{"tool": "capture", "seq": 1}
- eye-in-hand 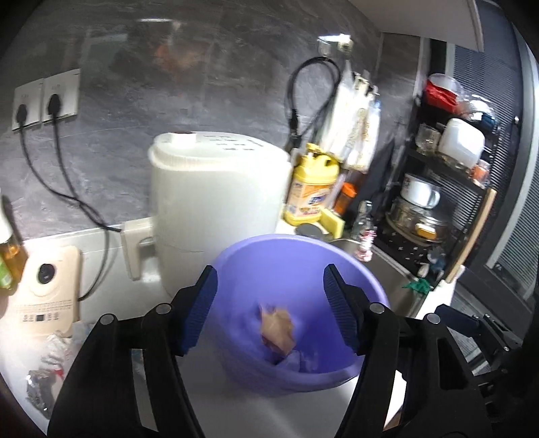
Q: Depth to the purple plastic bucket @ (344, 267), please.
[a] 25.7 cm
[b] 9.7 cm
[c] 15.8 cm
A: a
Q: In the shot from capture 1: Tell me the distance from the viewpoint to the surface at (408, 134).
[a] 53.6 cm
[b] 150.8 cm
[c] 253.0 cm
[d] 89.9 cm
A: a
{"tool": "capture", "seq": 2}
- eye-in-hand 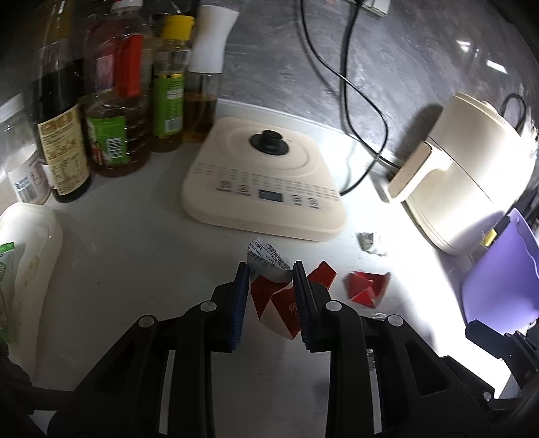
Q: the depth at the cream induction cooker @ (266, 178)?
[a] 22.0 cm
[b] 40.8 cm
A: a
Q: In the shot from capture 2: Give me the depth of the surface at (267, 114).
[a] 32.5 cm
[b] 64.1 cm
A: a
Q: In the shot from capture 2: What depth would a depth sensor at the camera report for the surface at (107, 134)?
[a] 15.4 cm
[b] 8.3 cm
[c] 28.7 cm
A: a
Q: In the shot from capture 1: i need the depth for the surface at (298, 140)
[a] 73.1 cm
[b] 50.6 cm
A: b
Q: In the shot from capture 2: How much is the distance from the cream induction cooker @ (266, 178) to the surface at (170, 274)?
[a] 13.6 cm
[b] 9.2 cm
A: a
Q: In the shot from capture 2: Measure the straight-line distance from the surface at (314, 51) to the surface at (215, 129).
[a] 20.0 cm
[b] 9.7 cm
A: a
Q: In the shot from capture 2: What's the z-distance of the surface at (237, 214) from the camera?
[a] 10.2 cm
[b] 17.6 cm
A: b
